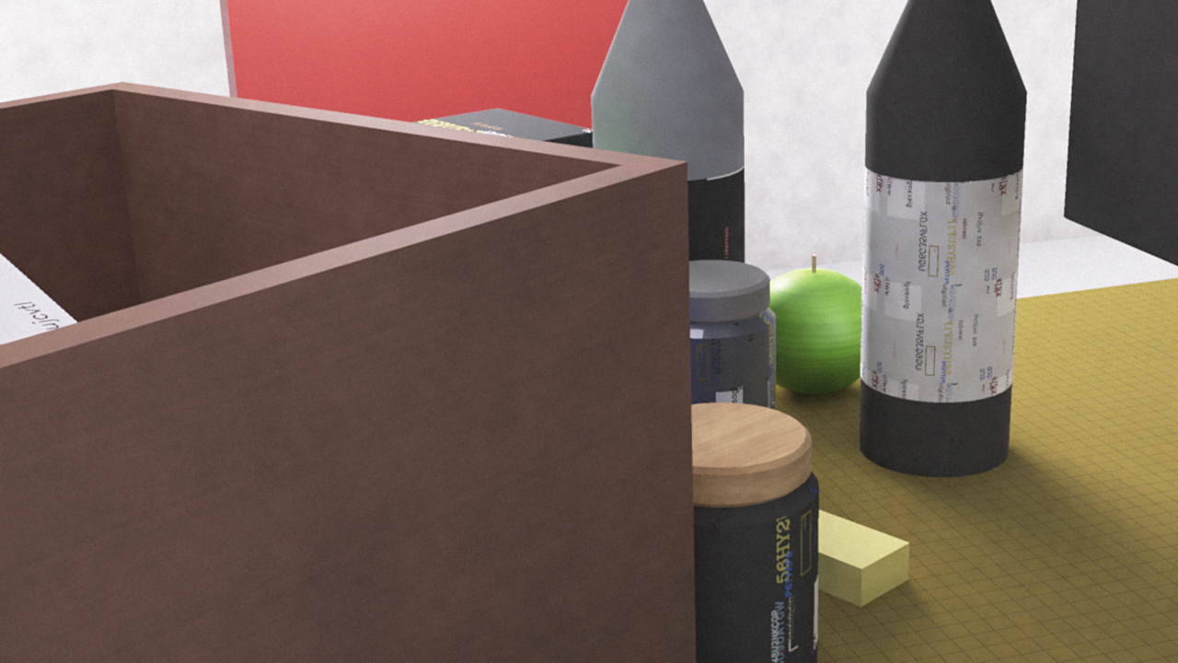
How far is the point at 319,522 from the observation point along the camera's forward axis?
0.381 metres

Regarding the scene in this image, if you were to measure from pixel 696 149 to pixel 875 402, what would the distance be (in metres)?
0.158

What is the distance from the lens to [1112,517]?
28.58 inches

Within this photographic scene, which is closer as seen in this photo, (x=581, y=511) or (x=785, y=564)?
(x=581, y=511)

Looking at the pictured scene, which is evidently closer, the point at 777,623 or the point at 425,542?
the point at 425,542

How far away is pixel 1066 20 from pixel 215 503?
3.304 meters

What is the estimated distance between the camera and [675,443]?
1.599 feet

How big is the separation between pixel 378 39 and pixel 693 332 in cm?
137.7

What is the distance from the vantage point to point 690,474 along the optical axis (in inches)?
19.57

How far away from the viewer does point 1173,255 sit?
2.176 feet

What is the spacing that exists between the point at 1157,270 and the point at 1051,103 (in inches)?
17.27

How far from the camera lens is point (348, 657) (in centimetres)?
39.7

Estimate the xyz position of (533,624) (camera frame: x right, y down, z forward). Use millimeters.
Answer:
(-16, 85, 451)

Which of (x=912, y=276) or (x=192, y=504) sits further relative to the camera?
(x=912, y=276)

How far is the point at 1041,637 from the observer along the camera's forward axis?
62.4cm

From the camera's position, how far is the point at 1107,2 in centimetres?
68.9

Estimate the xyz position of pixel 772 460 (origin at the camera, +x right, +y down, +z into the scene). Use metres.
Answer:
(0.064, 0.045, 0.539)

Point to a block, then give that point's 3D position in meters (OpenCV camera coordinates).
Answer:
[859, 560], at (0.114, 0.096, 0.656)
